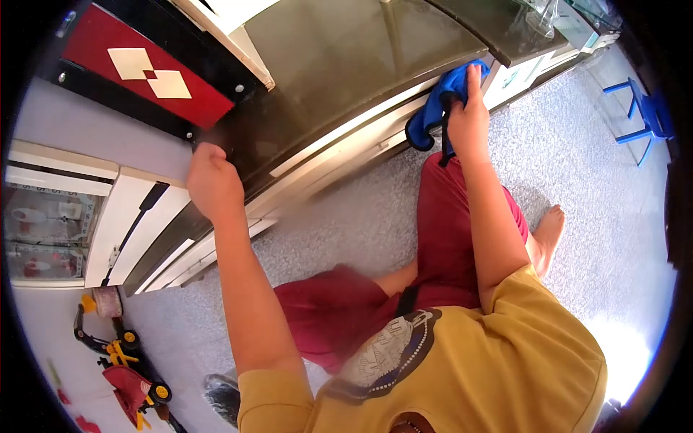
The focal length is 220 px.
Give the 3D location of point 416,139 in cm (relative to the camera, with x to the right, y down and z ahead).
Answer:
(12.9, -13.1, 35.7)

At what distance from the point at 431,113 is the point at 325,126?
0.169m

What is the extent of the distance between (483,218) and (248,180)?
1.196 ft

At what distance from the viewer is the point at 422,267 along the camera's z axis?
486 mm

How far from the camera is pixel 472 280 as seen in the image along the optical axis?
39.5cm

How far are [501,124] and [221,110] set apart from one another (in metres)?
0.767

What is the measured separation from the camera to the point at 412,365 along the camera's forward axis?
0.196 meters

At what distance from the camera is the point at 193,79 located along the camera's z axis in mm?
217

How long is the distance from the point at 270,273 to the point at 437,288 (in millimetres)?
504

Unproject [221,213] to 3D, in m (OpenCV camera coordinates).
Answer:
(-0.167, -0.001, 0.273)

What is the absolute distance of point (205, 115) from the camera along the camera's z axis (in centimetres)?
28.9

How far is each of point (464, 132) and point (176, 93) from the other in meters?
0.424

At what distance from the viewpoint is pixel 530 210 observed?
20.22 inches

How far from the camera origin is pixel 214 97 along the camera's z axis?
27.1 centimetres

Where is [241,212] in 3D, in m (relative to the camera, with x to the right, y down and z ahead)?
(-0.141, -0.002, 0.288)

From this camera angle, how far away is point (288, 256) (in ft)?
2.181

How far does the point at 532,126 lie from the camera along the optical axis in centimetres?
51.7
